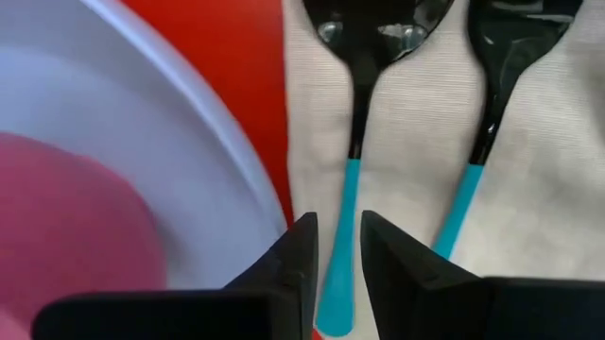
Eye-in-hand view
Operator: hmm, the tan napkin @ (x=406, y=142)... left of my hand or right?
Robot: Right
